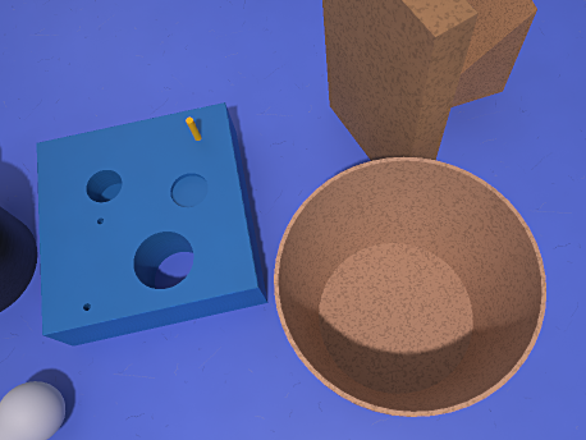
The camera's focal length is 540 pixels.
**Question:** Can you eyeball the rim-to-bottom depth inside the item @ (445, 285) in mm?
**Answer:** 86 mm

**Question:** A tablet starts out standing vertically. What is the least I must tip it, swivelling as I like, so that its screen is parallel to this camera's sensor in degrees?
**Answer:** 66°

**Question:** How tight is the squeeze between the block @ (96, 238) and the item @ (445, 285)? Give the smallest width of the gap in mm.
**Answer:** 23 mm

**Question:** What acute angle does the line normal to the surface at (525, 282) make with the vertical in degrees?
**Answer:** 84°

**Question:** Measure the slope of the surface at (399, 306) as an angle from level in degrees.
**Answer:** 0°

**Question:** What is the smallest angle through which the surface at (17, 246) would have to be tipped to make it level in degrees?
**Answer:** 89°

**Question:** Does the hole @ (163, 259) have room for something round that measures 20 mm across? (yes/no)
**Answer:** Yes

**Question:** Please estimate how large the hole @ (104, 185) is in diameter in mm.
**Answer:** 24 mm

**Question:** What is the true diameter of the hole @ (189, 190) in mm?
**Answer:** 25 mm

